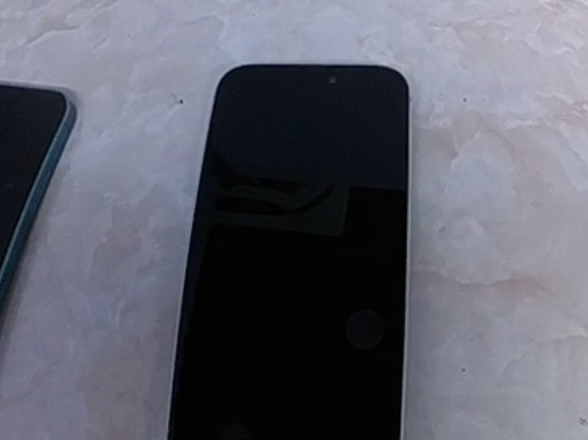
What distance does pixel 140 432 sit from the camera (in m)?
0.168

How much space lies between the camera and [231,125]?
0.195m

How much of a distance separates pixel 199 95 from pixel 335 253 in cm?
8.6

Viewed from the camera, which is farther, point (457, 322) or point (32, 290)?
point (32, 290)

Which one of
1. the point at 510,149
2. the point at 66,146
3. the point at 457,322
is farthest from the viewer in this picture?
the point at 66,146

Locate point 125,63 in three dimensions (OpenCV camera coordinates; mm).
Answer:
(-71, -65, 225)

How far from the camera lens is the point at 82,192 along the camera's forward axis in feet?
0.669

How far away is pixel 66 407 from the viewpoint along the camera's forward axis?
174 millimetres

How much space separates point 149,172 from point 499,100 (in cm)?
13.2

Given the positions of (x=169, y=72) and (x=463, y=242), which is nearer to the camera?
(x=463, y=242)

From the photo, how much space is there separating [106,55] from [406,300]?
16.1cm

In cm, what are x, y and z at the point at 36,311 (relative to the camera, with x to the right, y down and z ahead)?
(-9.3, 3.2, 18.8)

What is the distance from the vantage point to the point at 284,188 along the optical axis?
185 millimetres

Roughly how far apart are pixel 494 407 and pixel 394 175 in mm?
80

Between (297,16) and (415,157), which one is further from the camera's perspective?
(297,16)

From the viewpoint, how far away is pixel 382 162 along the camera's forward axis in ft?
0.601

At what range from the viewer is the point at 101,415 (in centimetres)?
17.2

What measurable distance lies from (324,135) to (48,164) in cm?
10.6

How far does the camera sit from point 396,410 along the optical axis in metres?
0.155

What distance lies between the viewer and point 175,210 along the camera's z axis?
0.196 metres

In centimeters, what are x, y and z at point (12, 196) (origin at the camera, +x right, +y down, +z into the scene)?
(-10.8, -0.9, 19.8)

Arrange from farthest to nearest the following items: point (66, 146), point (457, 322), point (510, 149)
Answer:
point (66, 146) → point (510, 149) → point (457, 322)

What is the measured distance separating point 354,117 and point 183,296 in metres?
0.082
